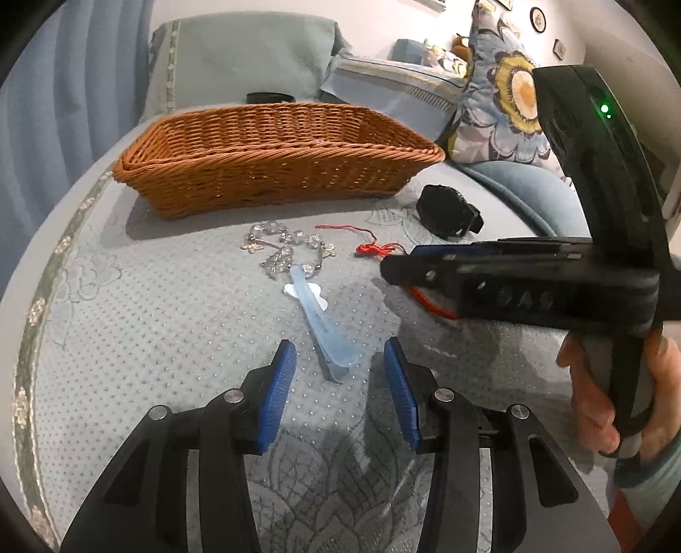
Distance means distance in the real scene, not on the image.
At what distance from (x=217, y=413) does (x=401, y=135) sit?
1.000 feet

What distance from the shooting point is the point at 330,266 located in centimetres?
17.5

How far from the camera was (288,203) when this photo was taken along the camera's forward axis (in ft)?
0.729

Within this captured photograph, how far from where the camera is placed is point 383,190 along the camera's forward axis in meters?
0.247

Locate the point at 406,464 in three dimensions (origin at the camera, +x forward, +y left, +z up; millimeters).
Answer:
(96, -30, -84)

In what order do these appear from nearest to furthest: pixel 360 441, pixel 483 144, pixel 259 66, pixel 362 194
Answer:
pixel 360 441
pixel 362 194
pixel 483 144
pixel 259 66

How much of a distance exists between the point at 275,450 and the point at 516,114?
59.9 centimetres

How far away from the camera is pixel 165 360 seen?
4.31 inches

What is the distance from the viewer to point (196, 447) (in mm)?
62

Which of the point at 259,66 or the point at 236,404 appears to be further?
the point at 259,66

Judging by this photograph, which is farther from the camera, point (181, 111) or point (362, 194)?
point (181, 111)

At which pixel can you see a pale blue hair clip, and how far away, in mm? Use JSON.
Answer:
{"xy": [321, 323], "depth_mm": 142}

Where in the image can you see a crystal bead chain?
(285, 249)

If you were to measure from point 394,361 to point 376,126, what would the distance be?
311 millimetres

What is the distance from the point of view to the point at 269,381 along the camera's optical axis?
87 millimetres

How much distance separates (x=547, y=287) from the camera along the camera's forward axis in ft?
0.205

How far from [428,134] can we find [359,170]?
426mm

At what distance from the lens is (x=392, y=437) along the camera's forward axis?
105mm

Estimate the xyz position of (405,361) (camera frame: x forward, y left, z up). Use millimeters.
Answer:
(97, -26, -31)
